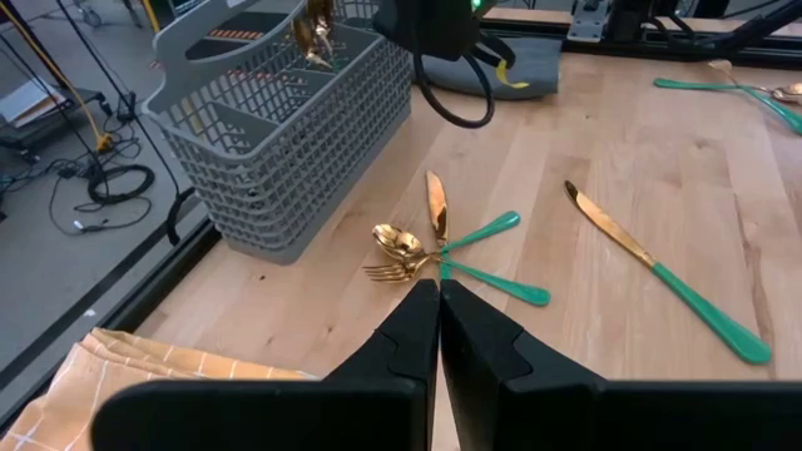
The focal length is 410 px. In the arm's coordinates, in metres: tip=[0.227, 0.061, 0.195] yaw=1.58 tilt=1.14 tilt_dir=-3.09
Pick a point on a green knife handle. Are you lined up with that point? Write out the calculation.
Green knife handle: pixel (744, 343)
Where the gripper would land if lowered vertically: below the image
Offset right in the image ~ 0.229 m
Offset up in the image ~ 0.091 m
Image right, in the arm's axes = (cos(yaw), sin(yaw)) = (cos(1.58), sin(1.58)) = (-0.009, 1.000)
Image up, in the arm's axes = (-sin(yaw), cos(yaw)) = (-1.000, -0.009)
Move = offset right * image right + offset up * image up = 0.229 * (-0.009, 1.000) + 0.091 * (-1.000, -0.009) = (-0.093, 0.228) m
Goal = tip + move = (0.227, 0.061) + (-0.093, 0.228) = (0.134, 0.289) m
Length of the move = sqrt((-0.093)**2 + 0.228**2) = 0.246 m
Lined up (within 0.02 m)? 0.246 >= 0.02, so no
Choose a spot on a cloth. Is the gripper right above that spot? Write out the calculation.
Cloth: pixel (115, 361)
Where the gripper would land if lowered vertically: below the image
Offset right in the image ~ -0.235 m
Offset up in the image ~ 0.073 m
Image right, in the arm's axes = (cos(yaw), sin(yaw)) = (cos(1.58), sin(1.58)) = (-0.009, 1.000)
Image up, in the arm's axes = (-sin(yaw), cos(yaw)) = (-1.000, -0.009)
Move = offset right * image right + offset up * image up = -0.235 * (-0.009, 1.000) + 0.073 * (-1.000, -0.009) = (-0.071, -0.236) m
Goal = tip + move = (0.227, 0.061) + (-0.071, -0.236) = (0.156, -0.175) m
Length of the move = sqrt((-0.071)**2 + (-0.236)**2) = 0.246 m
Lined up (within 0.02 m)? 0.246 >= 0.02, so no
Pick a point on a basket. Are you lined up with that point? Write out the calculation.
Basket: pixel (266, 167)
Where the gripper would land if lowered vertically: below the image
Offset right in the image ~ -0.136 m
Offset up in the image ~ 0.211 m
Image right, in the arm's axes = (cos(yaw), sin(yaw)) = (cos(1.58), sin(1.58)) = (-0.009, 1.000)
Image up, in the arm's axes = (-sin(yaw), cos(yaw)) = (-1.000, -0.009)
Move = offset right * image right + offset up * image up = -0.136 * (-0.009, 1.000) + 0.211 * (-1.000, -0.009) = (-0.210, -0.138) m
Goal = tip + move = (0.227, 0.061) + (-0.210, -0.138) = (0.017, -0.077) m
Length of the move = sqrt((-0.210)**2 + (-0.138)**2) = 0.251 m
Lined up (within 0.02 m)? 0.251 >= 0.02, so no
